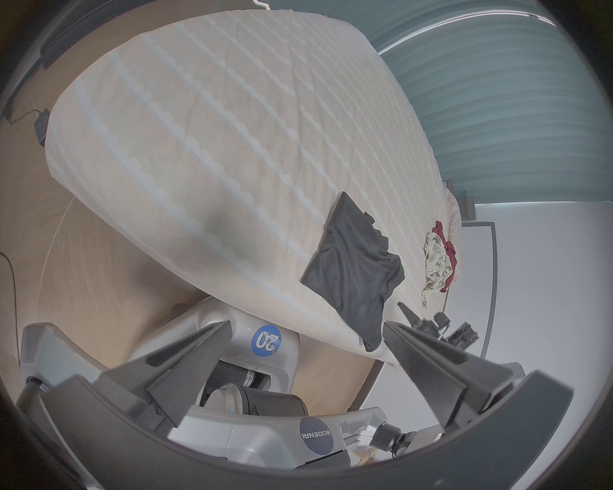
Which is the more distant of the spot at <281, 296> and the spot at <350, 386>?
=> spot at <350, 386>
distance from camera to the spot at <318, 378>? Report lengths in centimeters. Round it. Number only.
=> 114
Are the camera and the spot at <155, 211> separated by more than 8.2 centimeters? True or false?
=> true
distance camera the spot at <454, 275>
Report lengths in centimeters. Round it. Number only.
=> 111
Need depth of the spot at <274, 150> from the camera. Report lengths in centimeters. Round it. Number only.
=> 25
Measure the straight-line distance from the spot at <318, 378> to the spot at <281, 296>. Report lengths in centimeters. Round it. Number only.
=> 135
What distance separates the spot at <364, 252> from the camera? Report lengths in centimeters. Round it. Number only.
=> 36
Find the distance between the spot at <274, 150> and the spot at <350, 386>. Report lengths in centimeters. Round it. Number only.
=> 204
